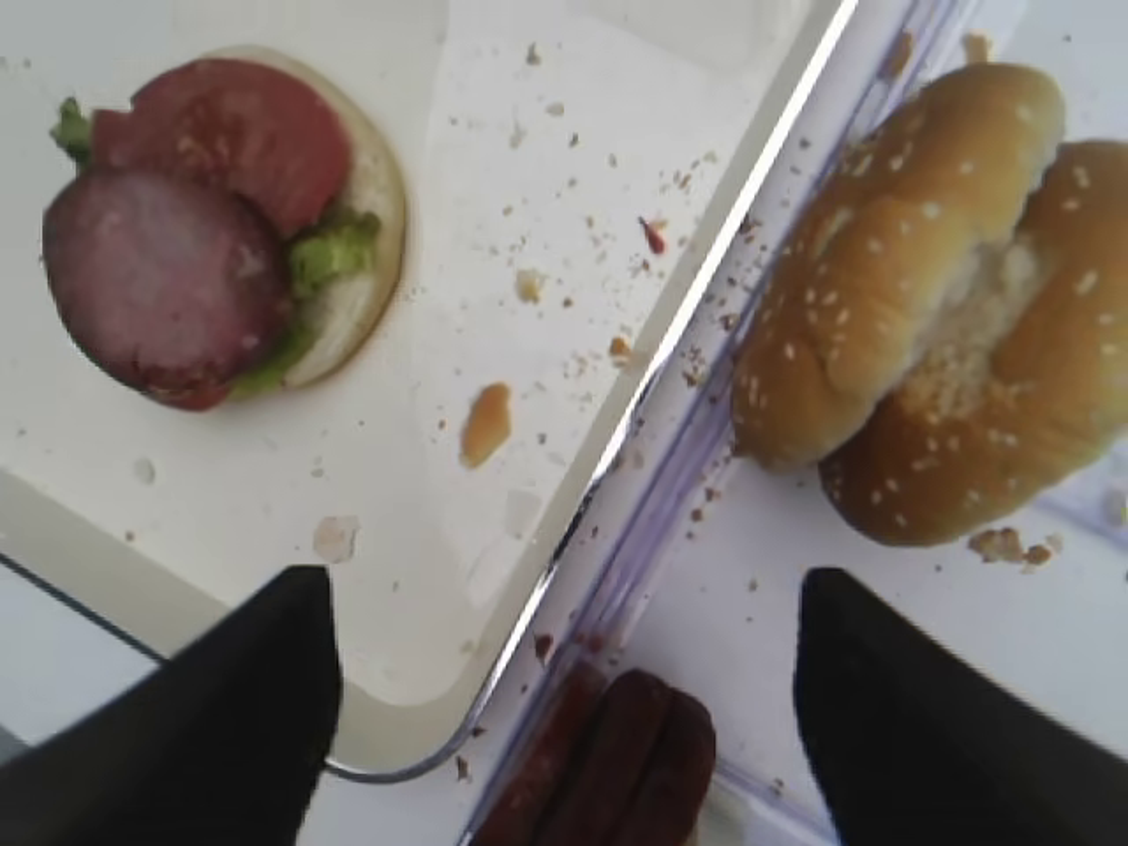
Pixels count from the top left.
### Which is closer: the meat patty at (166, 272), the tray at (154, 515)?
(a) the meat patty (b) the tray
(a)

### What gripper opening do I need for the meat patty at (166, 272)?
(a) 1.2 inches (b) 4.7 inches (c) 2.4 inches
(c)

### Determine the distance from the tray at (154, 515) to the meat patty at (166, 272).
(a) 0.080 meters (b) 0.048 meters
(a)

